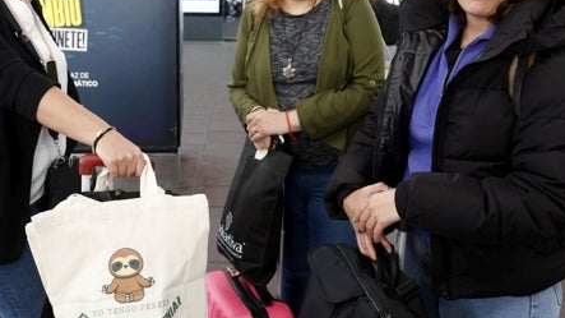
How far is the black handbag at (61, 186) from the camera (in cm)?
172.3
